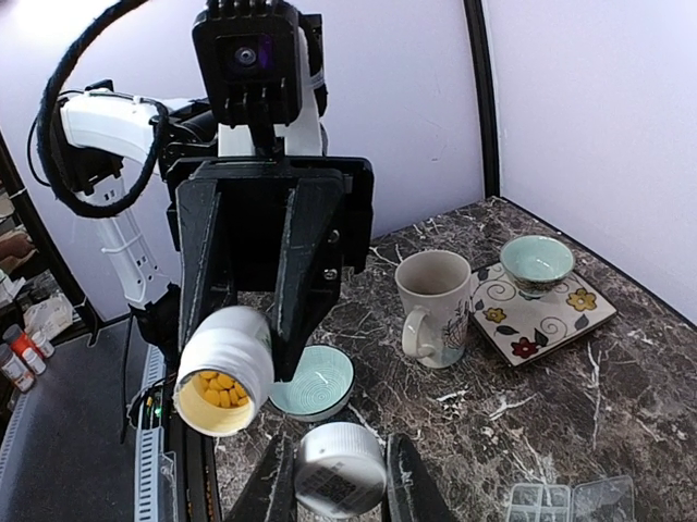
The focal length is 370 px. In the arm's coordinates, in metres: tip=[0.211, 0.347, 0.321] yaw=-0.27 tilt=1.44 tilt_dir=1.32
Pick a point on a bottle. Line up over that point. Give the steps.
Bottle: pixel (224, 370)
Going straight down, the gripper lands at: (339, 451)
Error right in the image ~ -0.024 m
Error up in the image ~ 0.009 m
Image right, in the arm's axes = (cos(yaw), sin(yaw)) = (cos(-0.27), sin(-0.27)) = (0.964, -0.267)
Image up, in the arm's axes = (-sin(yaw), cos(yaw)) = (0.267, 0.964)
Move = error right * image right + error up * image up = -0.024 * (0.964, -0.267) + 0.009 * (0.267, 0.964) = (-0.021, 0.015) m
Goal = tip + move = (0.211, 0.347) + (-0.021, 0.015) = (0.190, 0.362) m
Distance to move = sqrt((-0.021)**2 + 0.015**2) = 0.026 m
Already lined up (within 0.02 m)? 0.026 >= 0.02, so no
